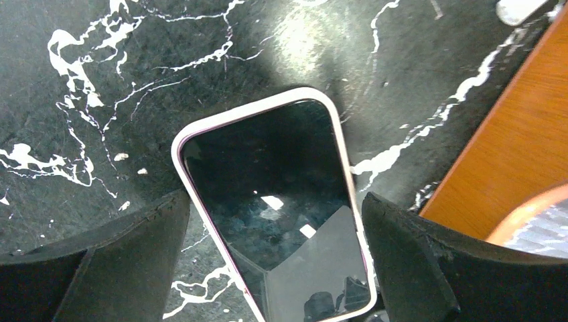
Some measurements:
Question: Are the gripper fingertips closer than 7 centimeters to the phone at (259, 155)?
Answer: Yes

